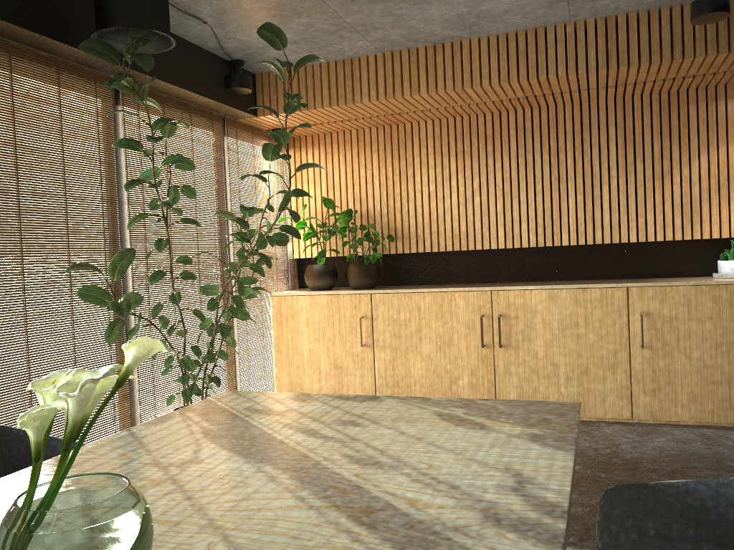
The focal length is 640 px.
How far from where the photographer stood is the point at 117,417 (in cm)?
474

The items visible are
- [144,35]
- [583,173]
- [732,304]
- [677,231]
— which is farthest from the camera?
[583,173]

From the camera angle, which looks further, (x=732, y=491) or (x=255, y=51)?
(x=255, y=51)

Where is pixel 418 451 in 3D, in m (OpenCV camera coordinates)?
(0.18, 0.61, 2.21)

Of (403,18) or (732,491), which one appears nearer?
(732,491)

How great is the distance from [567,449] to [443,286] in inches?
181

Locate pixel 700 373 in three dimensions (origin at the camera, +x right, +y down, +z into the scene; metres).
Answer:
(2.91, 0.86, 5.55)

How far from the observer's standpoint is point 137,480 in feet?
6.70

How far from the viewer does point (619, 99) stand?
20.5 ft

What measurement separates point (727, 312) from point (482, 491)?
458cm

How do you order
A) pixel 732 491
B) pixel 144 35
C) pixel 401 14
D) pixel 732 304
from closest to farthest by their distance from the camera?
pixel 732 491 < pixel 144 35 < pixel 401 14 < pixel 732 304

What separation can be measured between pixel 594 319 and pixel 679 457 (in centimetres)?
146

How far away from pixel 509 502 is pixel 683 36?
15.4 ft

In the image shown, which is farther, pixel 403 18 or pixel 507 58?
pixel 507 58

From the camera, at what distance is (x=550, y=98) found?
6.13 metres

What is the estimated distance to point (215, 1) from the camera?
4557 millimetres

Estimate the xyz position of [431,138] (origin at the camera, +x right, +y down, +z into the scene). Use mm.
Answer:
(696, -1482, 6898)

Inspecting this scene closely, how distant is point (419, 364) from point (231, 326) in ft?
6.44

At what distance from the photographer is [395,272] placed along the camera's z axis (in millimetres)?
7313

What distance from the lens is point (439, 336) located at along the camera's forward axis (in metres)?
6.34

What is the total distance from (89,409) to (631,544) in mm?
1682

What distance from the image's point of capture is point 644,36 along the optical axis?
5111 mm

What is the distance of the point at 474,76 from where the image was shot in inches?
220
